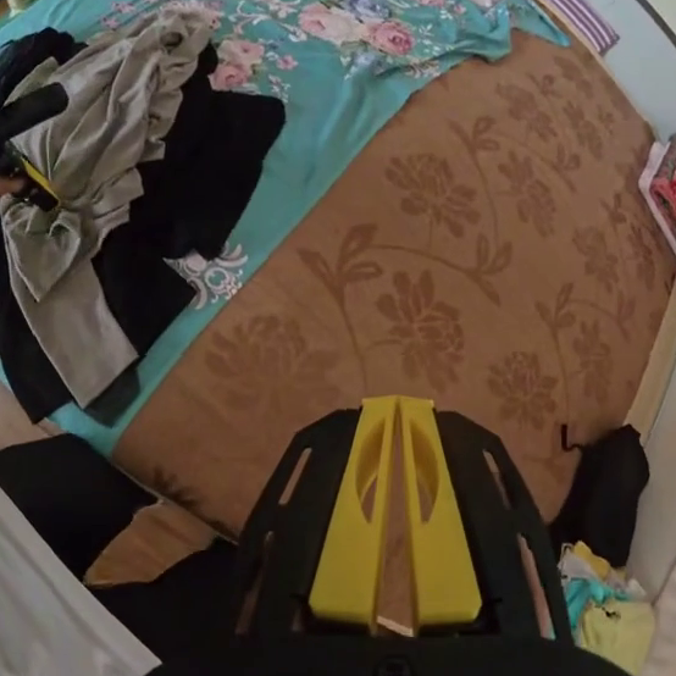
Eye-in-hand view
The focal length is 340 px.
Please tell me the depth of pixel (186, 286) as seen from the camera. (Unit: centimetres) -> Approximately 53.2 cm.
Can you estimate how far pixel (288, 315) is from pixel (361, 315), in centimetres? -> Approximately 12.8 cm.
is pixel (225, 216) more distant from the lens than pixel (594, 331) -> No.
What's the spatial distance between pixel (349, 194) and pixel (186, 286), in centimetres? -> Approximately 33.2 cm.
